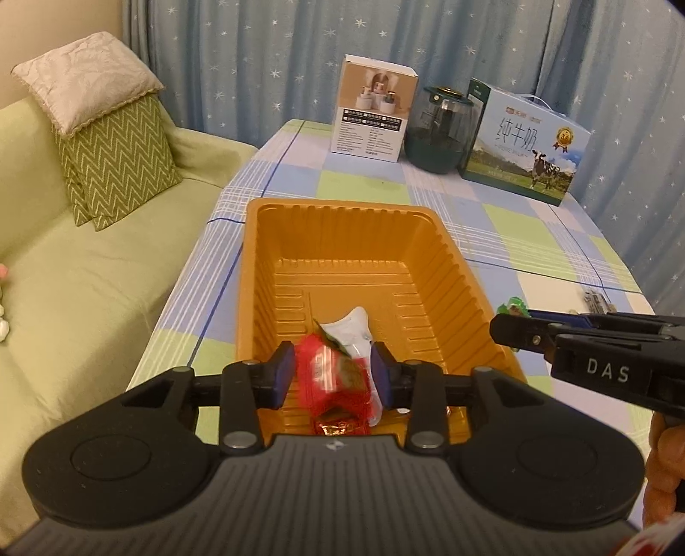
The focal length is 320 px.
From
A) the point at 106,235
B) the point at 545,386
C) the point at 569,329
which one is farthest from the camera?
the point at 106,235

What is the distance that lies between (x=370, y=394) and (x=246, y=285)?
124mm

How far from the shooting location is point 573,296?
0.392 m

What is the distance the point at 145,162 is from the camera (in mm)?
884

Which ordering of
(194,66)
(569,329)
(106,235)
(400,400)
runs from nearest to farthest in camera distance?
(400,400) → (569,329) → (106,235) → (194,66)

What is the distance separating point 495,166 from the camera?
0.575 metres

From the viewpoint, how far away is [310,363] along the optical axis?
237mm

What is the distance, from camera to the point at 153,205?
926 millimetres

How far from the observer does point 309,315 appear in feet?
1.015

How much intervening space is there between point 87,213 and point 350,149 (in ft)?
2.890

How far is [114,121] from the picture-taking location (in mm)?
745

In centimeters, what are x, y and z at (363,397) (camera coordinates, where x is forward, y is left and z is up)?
(21.4, -2.0, -9.0)

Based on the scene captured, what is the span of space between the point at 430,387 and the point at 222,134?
1.269m

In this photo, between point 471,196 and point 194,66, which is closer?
point 471,196

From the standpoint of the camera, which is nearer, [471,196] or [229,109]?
[471,196]

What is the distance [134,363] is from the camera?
2.242 feet

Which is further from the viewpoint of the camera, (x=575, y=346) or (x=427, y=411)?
(x=575, y=346)

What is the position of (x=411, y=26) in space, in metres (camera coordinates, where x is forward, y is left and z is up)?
(0.658, -0.206, 0.658)

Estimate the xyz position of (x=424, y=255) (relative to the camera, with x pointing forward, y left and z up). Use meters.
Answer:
(0.352, -0.101, 0.018)

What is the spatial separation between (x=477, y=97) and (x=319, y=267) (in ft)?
1.607

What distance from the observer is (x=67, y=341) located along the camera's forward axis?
542 mm

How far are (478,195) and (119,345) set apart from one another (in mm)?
859

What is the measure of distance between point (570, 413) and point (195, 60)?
1.359m
